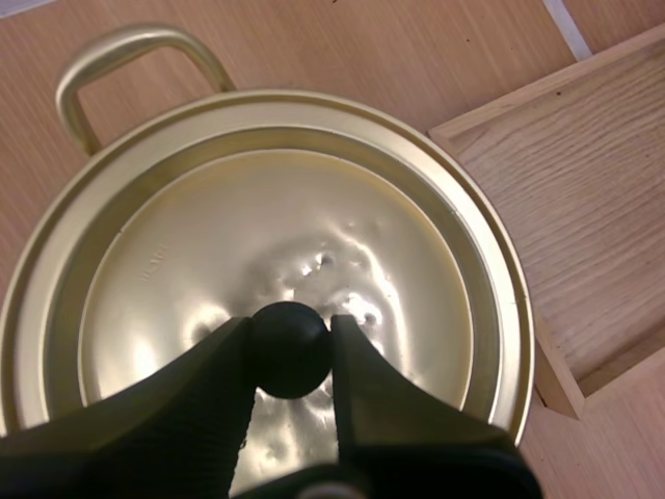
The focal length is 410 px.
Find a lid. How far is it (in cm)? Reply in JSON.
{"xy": [245, 202], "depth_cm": 14.0}
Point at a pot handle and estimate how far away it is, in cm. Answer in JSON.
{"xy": [118, 47], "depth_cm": 11.6}
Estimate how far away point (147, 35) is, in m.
0.117
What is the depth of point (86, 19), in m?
0.205
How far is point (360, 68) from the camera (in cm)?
22.6
